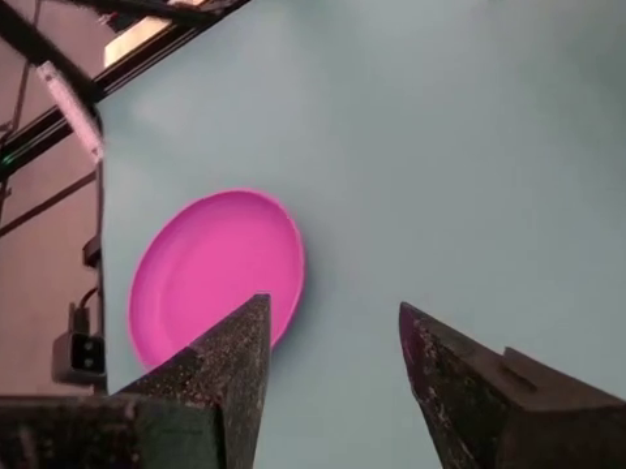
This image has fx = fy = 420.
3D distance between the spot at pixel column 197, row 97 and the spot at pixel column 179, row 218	21.0 cm
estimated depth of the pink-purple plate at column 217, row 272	42.1 cm
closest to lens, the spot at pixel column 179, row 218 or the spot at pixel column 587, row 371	The spot at pixel column 587, row 371
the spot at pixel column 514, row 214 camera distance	33.8 cm
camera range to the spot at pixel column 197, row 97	57.0 cm
